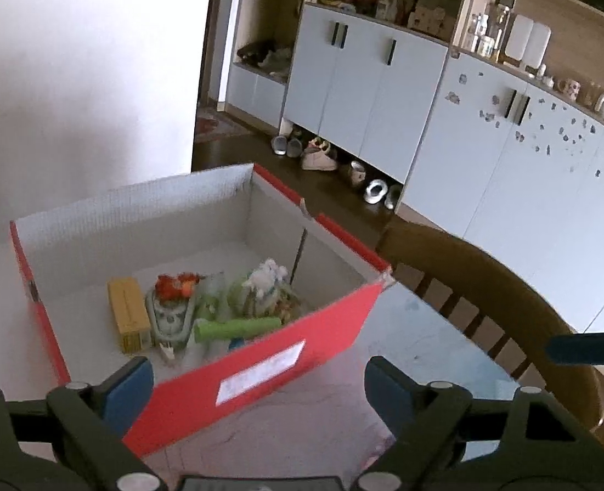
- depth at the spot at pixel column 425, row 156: 195 centimeters
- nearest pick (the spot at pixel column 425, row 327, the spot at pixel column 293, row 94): the spot at pixel column 425, row 327
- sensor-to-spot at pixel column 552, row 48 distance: 156 centimeters
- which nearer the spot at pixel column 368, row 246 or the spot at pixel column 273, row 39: the spot at pixel column 368, row 246
